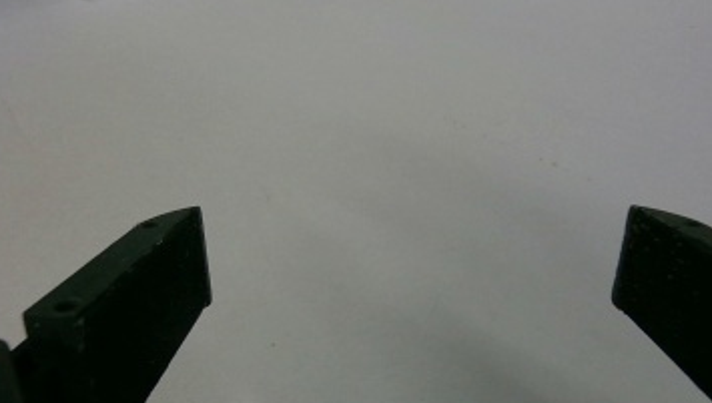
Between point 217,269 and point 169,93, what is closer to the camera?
point 217,269

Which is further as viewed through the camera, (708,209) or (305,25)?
(305,25)

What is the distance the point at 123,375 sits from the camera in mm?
67

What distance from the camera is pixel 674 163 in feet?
0.569

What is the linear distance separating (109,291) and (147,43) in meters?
0.233

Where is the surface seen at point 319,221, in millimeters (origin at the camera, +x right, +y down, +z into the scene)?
(-14, 8, 168)

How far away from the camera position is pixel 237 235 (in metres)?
0.167

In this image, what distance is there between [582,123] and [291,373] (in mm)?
160

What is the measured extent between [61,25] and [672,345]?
0.339 meters

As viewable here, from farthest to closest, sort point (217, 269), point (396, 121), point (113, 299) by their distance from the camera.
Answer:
point (396, 121) → point (217, 269) → point (113, 299)

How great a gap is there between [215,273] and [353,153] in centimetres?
7.5

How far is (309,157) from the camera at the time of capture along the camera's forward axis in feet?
0.621

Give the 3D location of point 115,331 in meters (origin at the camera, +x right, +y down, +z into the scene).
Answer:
(-0.036, 0.019, 0.066)

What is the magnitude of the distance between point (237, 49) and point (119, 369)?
21.1 cm

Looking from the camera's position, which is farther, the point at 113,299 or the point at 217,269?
the point at 217,269

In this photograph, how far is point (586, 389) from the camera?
0.409 feet

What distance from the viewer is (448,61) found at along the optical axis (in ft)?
0.739

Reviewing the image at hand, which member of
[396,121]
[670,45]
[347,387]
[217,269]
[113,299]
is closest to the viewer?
[113,299]

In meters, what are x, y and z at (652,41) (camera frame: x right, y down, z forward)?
(0.160, -0.086, 0.226)

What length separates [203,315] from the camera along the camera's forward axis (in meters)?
0.147

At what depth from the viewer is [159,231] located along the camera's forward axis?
0.081 m

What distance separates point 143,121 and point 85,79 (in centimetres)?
5.7

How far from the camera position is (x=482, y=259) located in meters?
0.153
